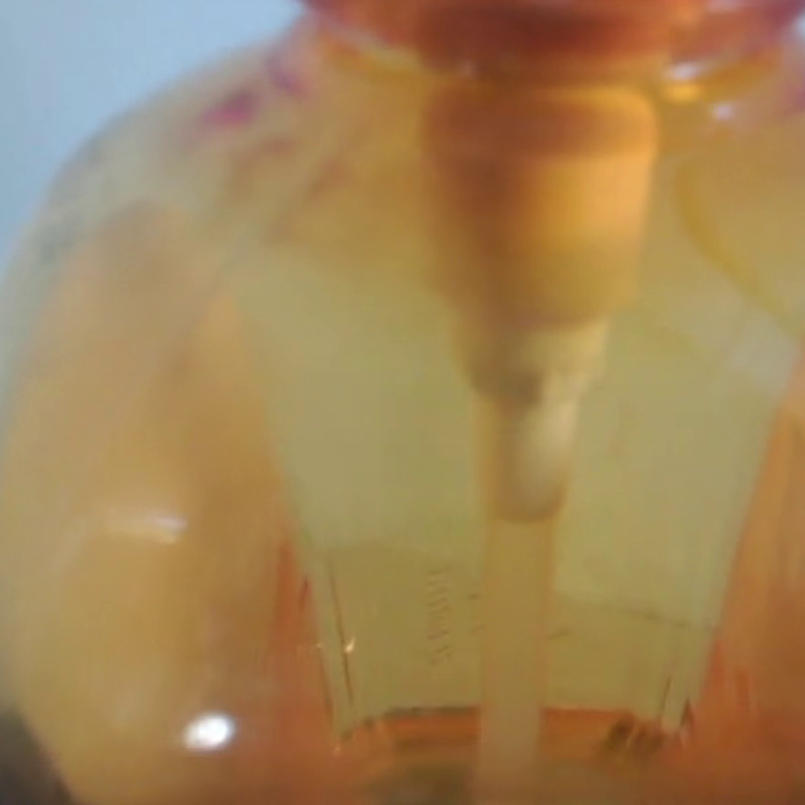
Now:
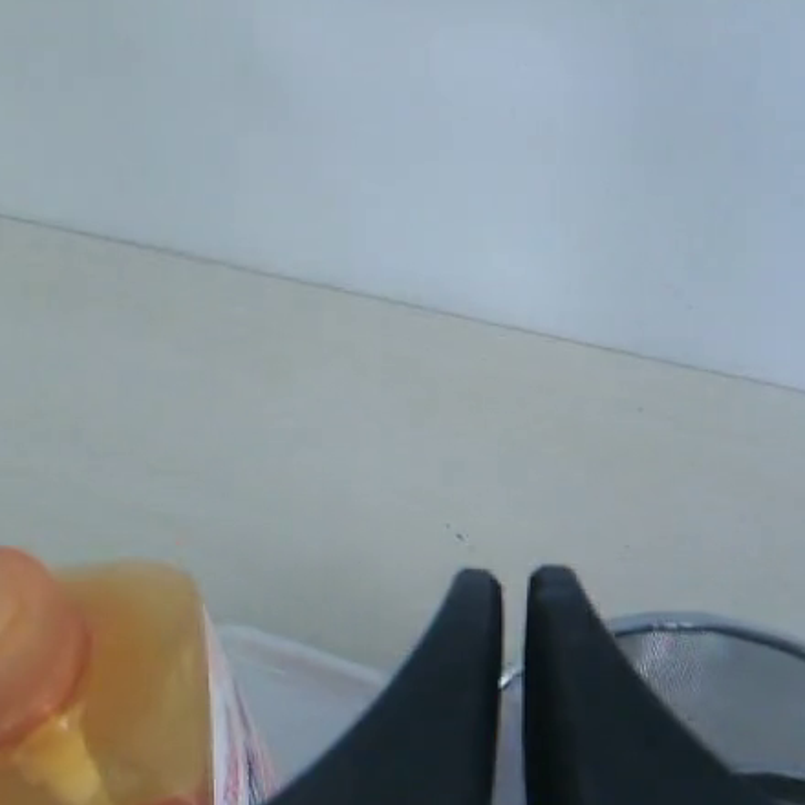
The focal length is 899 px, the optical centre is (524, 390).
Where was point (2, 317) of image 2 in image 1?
out of view
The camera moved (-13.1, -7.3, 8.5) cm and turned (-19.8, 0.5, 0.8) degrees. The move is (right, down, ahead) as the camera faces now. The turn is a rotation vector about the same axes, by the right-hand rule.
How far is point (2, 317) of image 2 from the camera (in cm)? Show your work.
Match in image 1: out of view, so can't triangulate
Estimated depth ≈ 68.0 cm
